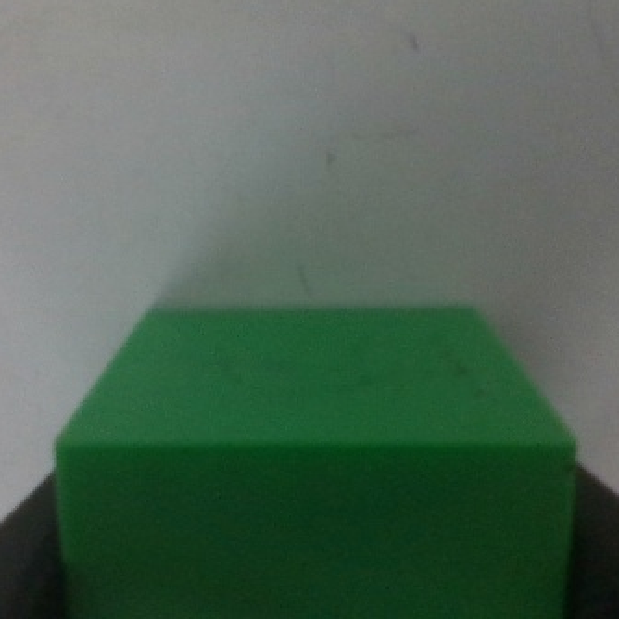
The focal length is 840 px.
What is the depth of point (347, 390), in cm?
9.9
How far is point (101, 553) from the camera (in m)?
0.087
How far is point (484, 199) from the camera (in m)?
0.122
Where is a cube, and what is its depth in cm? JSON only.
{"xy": [314, 456], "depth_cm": 8.5}
